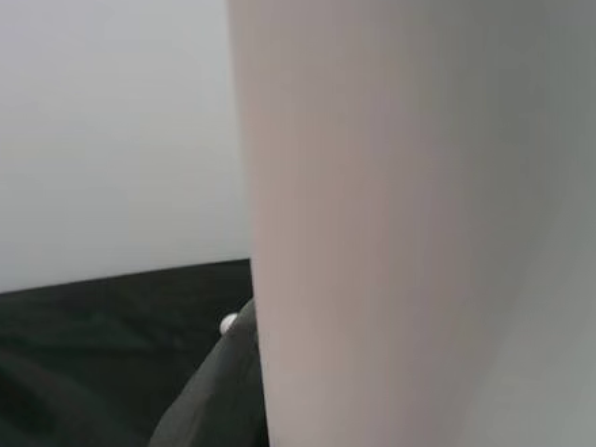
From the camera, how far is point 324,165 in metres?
0.05

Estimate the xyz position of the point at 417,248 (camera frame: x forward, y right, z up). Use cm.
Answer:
(4.9, 1.1, -0.2)

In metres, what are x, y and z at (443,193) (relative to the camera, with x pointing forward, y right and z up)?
(0.047, 0.013, 0.003)

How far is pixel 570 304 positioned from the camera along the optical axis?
50 mm

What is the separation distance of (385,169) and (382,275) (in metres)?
0.01

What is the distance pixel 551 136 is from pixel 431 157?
0.01m

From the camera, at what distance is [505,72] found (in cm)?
4.3

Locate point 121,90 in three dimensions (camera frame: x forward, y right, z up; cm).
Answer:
(54.7, -16.7, 12.6)

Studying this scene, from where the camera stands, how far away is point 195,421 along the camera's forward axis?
0.06 meters

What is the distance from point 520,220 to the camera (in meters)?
0.05

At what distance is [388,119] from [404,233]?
1.0 centimetres

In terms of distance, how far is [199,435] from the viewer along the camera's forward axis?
0.202 feet

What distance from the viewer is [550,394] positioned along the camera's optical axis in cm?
5.3

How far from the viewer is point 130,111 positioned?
56.1 centimetres

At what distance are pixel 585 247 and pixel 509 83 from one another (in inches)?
0.67

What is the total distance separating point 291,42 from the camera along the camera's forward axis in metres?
0.05

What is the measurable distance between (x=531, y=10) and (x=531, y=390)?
0.04 meters
